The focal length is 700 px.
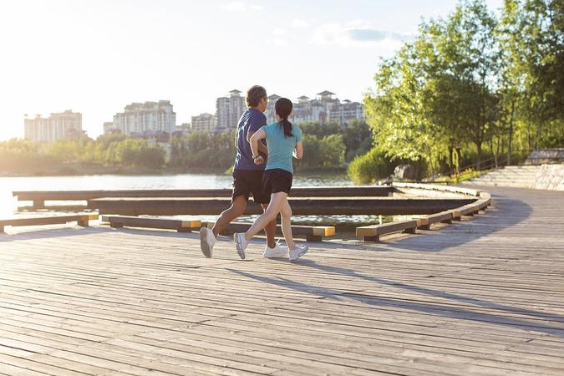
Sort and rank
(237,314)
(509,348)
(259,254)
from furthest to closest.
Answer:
(259,254) → (237,314) → (509,348)

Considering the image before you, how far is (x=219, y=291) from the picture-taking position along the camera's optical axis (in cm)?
537

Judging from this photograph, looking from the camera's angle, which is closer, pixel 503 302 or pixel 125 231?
pixel 503 302

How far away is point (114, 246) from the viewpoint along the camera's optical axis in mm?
8935

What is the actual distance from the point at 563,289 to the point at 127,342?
325 cm

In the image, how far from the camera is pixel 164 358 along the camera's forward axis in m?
3.40

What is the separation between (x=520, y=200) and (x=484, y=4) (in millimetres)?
24093

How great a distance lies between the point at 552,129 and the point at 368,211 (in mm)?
28900

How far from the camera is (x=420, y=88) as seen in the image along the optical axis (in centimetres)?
4025

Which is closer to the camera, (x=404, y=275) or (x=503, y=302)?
(x=503, y=302)

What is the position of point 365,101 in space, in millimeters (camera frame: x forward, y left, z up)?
(47240, -5654, 5853)

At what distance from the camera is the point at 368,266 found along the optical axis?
6572mm

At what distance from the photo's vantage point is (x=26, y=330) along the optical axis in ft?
13.4

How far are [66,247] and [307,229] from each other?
307 cm

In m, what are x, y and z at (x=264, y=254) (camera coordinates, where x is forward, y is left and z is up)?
(7.47, 0.19, -0.71)

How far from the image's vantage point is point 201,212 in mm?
21801

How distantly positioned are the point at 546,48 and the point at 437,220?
24961 millimetres

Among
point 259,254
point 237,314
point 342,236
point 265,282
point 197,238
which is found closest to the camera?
point 237,314

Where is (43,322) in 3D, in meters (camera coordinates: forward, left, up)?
(4.28, 1.47, -0.83)

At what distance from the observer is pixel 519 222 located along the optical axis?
11.5 m

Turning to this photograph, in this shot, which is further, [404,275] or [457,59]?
[457,59]

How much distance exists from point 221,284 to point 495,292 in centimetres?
213

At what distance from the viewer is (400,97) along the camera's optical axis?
4165 centimetres
